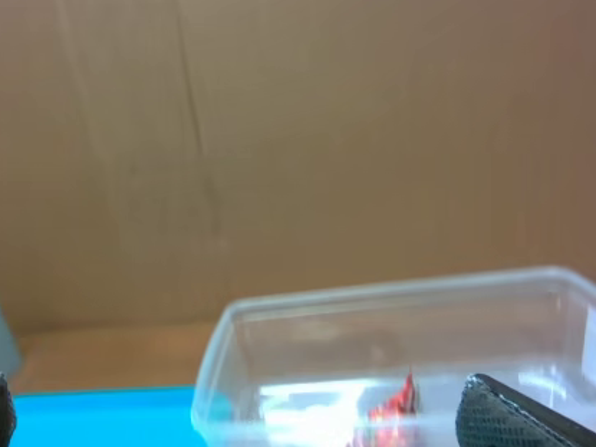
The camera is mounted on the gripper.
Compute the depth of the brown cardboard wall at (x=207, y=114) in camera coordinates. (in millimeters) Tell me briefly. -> Looks like 586 mm.
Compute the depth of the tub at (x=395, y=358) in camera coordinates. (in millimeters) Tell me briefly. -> Looks like 485 mm.
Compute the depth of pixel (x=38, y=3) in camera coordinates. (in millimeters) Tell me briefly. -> Looks like 547 mm.
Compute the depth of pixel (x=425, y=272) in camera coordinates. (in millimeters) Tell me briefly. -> Looks like 639 mm.
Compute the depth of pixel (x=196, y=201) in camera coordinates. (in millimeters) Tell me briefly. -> Looks like 621 mm.
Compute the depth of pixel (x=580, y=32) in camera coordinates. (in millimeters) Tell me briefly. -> Looks like 556 mm.
